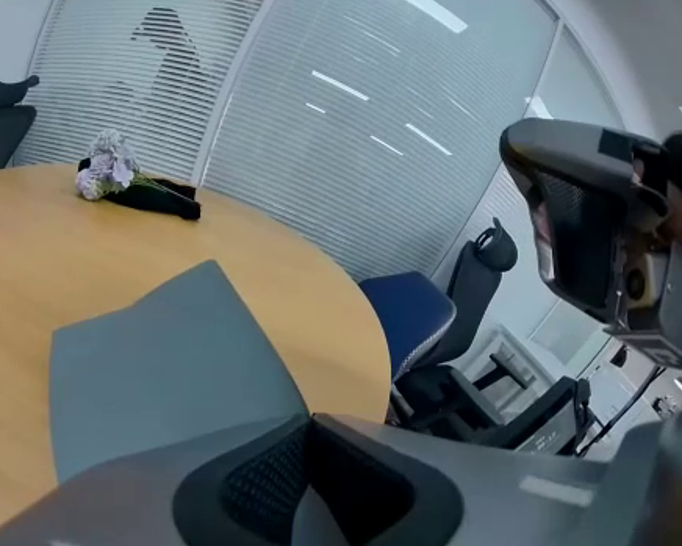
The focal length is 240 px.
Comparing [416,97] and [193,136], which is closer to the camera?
[193,136]

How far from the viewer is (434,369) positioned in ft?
3.427

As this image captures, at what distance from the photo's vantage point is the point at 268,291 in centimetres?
36.2

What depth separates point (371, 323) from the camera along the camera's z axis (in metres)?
0.456

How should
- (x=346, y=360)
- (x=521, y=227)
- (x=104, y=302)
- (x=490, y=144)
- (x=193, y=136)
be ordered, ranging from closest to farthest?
(x=104, y=302), (x=346, y=360), (x=193, y=136), (x=490, y=144), (x=521, y=227)

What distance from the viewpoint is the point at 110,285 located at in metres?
0.190

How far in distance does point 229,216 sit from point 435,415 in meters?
0.926

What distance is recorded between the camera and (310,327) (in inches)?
13.05

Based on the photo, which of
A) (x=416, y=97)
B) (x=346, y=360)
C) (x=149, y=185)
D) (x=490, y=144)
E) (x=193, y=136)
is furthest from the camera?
(x=490, y=144)

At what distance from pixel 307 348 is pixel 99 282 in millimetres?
265

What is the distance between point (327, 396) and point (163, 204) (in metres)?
0.501

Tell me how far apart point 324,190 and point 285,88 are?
1.302ft

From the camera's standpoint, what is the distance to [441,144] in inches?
34.80

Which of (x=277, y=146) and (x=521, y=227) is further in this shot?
(x=521, y=227)

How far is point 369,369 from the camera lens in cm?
31.2

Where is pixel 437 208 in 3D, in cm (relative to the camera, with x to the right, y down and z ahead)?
(41.6, -27.9, 99.2)

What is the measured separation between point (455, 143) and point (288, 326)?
1.006 meters

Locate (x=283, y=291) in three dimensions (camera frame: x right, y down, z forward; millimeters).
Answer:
(-96, 31, 388)

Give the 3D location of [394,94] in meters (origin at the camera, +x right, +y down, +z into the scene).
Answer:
(0.215, -0.665, 0.780)

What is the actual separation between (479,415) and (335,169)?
0.956 m

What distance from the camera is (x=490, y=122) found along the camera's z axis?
0.870 meters

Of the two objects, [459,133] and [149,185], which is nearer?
[149,185]

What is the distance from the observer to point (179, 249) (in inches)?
13.01
